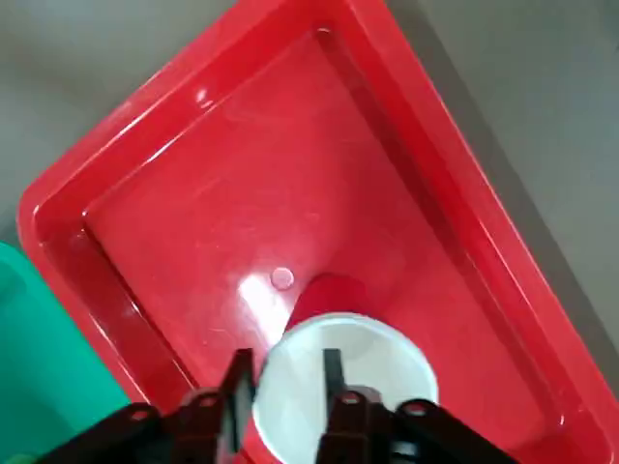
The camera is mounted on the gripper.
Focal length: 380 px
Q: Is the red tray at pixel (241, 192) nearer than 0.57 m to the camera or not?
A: yes
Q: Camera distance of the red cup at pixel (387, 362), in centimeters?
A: 13 cm
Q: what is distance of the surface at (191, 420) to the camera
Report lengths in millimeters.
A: 98 mm
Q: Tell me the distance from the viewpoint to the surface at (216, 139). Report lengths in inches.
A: 9 in
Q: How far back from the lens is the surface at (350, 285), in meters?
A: 0.22 m
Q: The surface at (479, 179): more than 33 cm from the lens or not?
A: no
